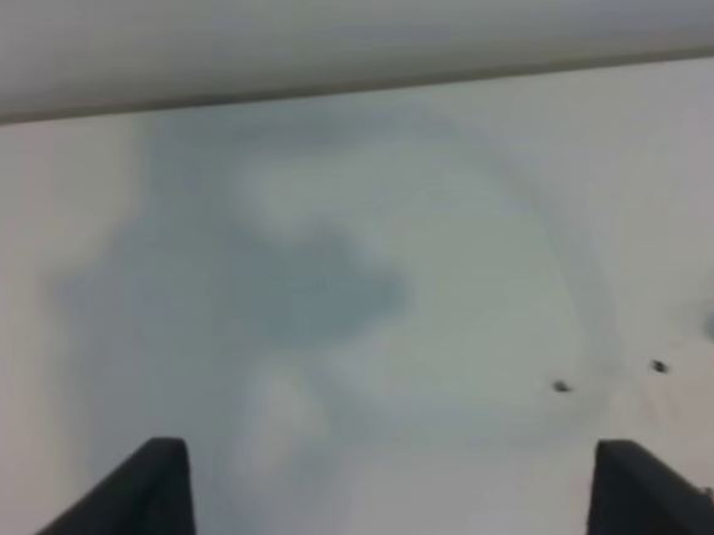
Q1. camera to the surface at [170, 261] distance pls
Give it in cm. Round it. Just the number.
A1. 50

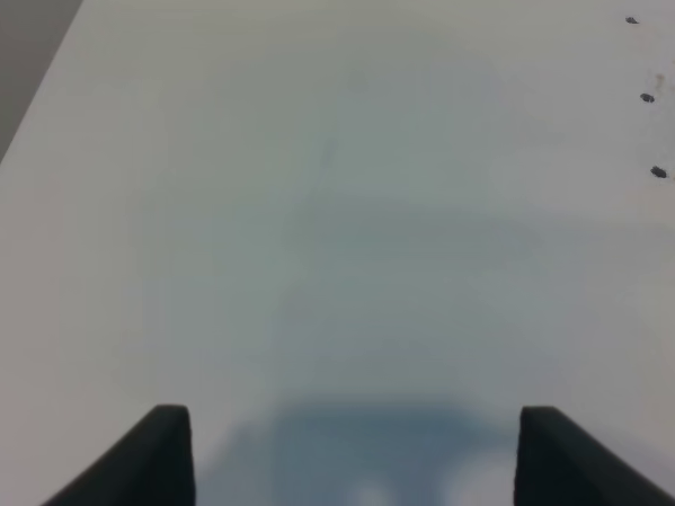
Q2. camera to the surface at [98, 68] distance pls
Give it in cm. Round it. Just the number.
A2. 45

